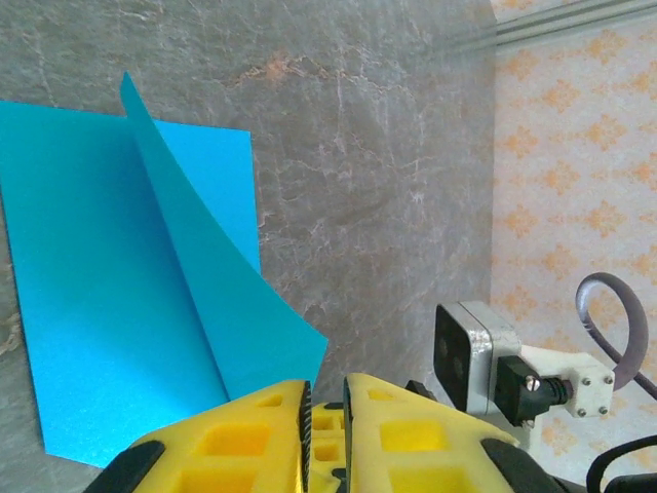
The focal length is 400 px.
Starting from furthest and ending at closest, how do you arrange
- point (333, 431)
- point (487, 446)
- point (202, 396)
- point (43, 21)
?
point (333, 431)
point (202, 396)
point (43, 21)
point (487, 446)

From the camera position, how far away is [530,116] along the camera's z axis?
2.329 ft

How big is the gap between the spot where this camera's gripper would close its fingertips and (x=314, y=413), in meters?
0.118

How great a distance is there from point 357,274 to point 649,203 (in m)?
0.587

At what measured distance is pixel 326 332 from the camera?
24.0cm

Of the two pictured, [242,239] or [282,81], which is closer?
[242,239]

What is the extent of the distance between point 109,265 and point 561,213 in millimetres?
721

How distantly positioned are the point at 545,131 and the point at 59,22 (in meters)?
0.752

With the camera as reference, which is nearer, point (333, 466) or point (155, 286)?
point (155, 286)

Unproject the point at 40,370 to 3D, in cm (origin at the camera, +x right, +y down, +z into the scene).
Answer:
(-8.0, 3.5, 11.3)

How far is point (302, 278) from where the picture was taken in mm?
219

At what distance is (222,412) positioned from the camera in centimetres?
7.4

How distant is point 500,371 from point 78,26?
192 mm

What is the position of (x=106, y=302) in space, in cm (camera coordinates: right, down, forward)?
(-6.6, 1.7, 12.2)

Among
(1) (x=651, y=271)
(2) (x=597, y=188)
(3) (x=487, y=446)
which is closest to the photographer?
(3) (x=487, y=446)

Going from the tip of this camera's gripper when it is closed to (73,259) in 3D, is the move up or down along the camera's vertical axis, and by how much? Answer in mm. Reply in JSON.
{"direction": "up", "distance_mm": 31}

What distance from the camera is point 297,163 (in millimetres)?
214

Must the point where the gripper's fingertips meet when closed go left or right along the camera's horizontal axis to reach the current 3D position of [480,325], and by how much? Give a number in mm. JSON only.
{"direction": "right", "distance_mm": 67}

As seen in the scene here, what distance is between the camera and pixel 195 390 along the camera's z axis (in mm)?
142

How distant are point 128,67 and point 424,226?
0.298 m

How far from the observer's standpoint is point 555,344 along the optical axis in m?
0.664

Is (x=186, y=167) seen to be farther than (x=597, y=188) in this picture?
No

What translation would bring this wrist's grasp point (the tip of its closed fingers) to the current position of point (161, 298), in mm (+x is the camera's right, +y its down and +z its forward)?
(-55, -18, 39)

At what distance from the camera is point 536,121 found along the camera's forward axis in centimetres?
70.4

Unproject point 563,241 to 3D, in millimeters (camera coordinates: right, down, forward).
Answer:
(399, -9, 668)

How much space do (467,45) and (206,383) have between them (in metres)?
0.533

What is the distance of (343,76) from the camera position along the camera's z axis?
0.253 m
